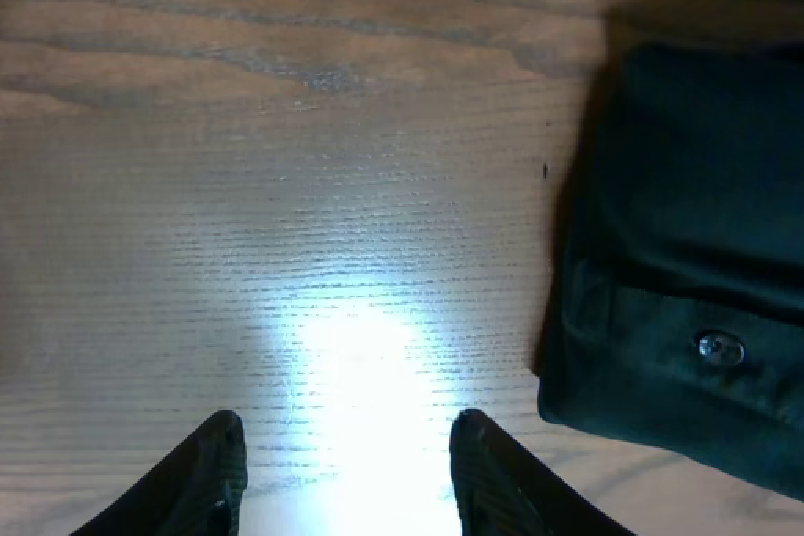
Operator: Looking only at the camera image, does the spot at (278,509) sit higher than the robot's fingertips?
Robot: no
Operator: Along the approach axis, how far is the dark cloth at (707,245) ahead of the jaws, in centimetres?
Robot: 8.5 centimetres
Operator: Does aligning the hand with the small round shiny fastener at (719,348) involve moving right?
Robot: yes
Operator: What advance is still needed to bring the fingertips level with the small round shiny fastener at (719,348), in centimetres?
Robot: 7.4 centimetres
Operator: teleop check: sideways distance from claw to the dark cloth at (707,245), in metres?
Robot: right: 0.122 metres
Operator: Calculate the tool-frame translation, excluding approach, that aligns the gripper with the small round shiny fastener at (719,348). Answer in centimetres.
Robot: right: 13.0 centimetres, down: 3.4 centimetres
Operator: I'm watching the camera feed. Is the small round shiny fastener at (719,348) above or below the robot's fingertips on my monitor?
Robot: above
